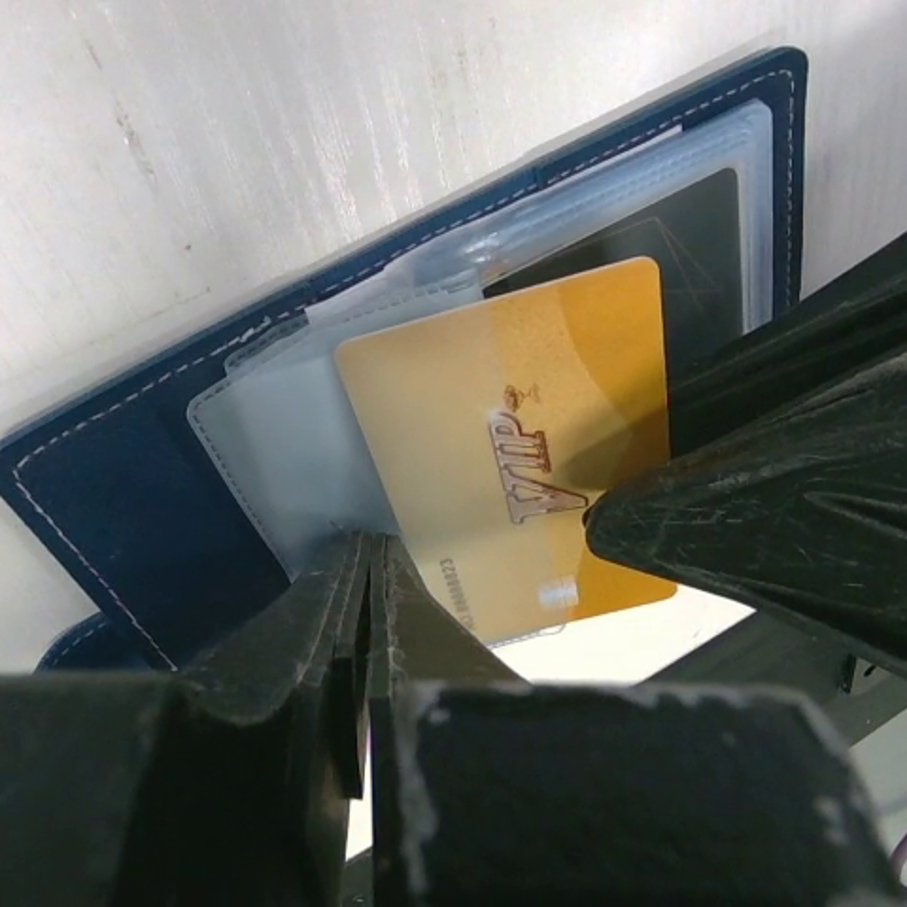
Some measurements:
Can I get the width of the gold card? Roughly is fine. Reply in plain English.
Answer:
In reality, the gold card is 0.05 m wide.
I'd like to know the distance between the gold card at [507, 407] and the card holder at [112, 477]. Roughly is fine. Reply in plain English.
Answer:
distance from the gold card at [507, 407] to the card holder at [112, 477] is roughly 0.07 m
